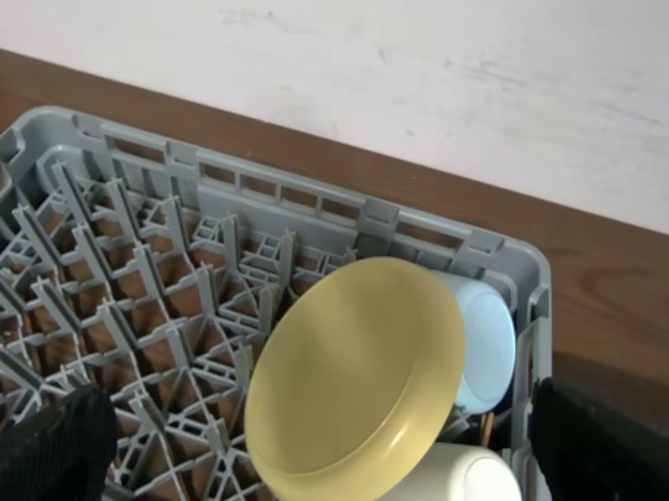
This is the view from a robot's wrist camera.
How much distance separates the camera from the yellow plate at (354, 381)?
The camera sees the yellow plate at (354, 381) at a depth of 29.5cm.
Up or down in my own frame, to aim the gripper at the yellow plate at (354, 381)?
For pointing at the yellow plate at (354, 381), the required vertical shift in the end effector's frame is down.
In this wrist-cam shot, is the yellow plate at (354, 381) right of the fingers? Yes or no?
yes
